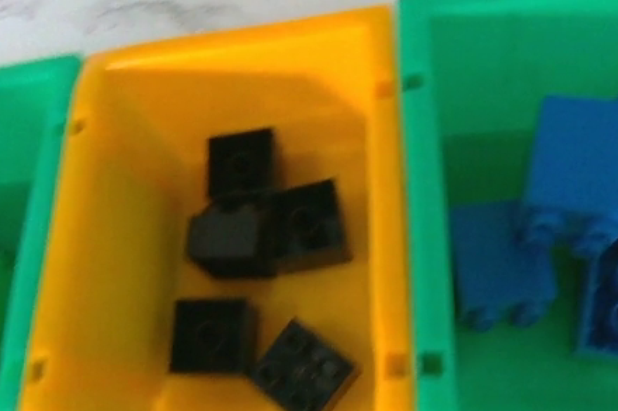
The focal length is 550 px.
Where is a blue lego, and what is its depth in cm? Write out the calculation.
Pixel: (502, 275)
Edges: (495, 203), (509, 313)
Apparent size = √((509 − 495)² + (313 − 203)²) = 111 px
Physical size ≈ 4.0 cm
Distance from the camera = focal length × physical size ÷ apparent size = 550 × 4.0 ÷ 111 = 19.8 cm
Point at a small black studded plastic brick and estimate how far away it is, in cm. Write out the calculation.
Pixel: (215, 331)
Edges: (173, 335), (256, 335)
Apparent size = 256 − 173 = 83 px
Physical size ≈ 3.3 cm
Distance from the camera = focal length × physical size ÷ apparent size = 550 × 3.3 ÷ 83 = 21.9 cm
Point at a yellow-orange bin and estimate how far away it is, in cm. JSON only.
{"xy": [103, 401], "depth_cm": 19.8}
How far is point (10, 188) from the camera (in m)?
0.296
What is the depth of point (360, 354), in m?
0.227
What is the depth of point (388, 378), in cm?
15.0
